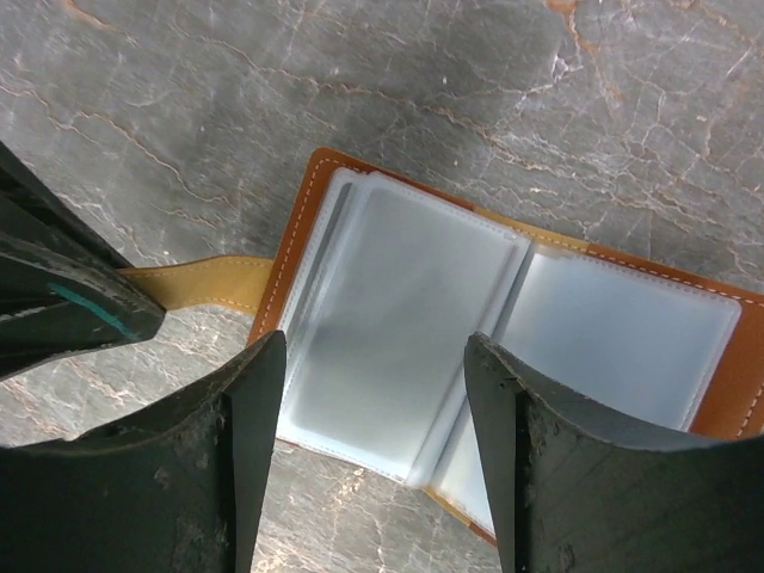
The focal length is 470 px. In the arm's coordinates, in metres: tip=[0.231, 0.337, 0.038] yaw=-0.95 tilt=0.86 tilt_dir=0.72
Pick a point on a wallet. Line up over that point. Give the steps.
Wallet: at (388, 269)
Where the gripper would land: (376, 339)
Error right in the picture ≈ 0.005 m
Error up in the picture ≈ 0.024 m
Picture right, in the arm's axes = (cos(yaw), sin(yaw)) = (cos(-0.95), sin(-0.95)) = (0.582, -0.813)
Picture up, in the arm's axes = (-sin(yaw), cos(yaw)) = (0.813, 0.582)
Move = error right * picture right + error up * picture up = 0.005 * (0.582, -0.813) + 0.024 * (0.813, 0.582) = (0.022, 0.010) m
Goal = tip + move = (0.231, 0.337) + (0.022, 0.010) = (0.253, 0.347) m
Length of the move = sqrt(0.022^2 + 0.010^2) = 0.024 m
Lined up to begin with (within 0.02 m)? 0.024 >= 0.02, so no
